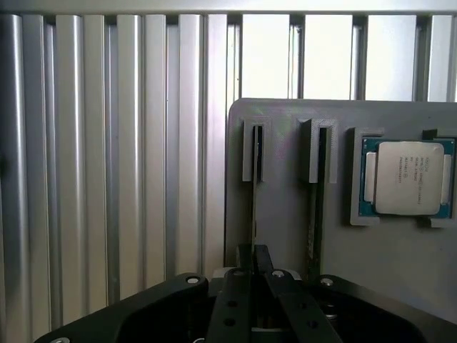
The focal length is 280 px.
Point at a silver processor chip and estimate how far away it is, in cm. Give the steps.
Pixel: (410, 166)
Edge pixels: (406, 214), (411, 141)
Apparent size = √((411 − 406)² + (214 − 141)²) = 73 px
True size ≈ 4.2 cm
Depth = focal length × true size ÷ apparent size = 280 × 4.2 ÷ 73 = 16.1 cm
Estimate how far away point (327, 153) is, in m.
0.150
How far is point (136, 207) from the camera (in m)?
0.186
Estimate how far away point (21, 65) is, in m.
0.184
